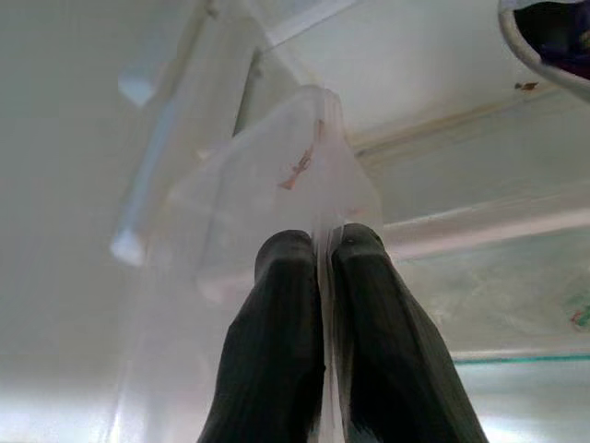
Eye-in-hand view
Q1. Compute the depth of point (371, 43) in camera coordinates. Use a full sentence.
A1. The distance from the camera to point (371, 43) comes out to 33.9 cm.

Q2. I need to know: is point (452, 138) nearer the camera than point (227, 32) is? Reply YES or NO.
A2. NO.

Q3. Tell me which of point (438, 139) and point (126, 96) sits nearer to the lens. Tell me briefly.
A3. Depth-wise, of point (438, 139) and point (126, 96), the nearer is point (126, 96).

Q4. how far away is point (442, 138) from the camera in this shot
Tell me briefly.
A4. Point (442, 138) sits 41.1 cm from the camera.

